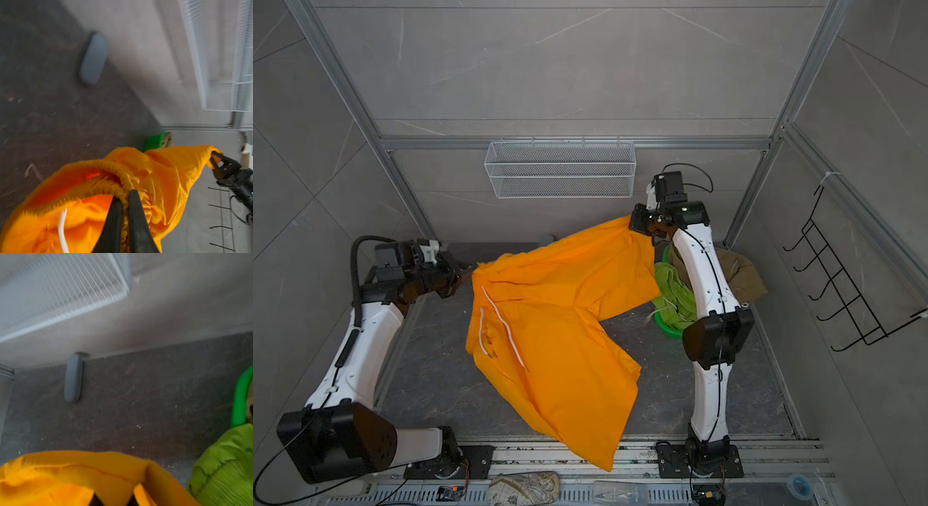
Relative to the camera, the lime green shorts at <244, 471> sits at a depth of 19.8 cm.
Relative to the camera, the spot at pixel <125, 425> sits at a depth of 40.4 cm.
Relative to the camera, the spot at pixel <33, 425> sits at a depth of 52.6 cm.
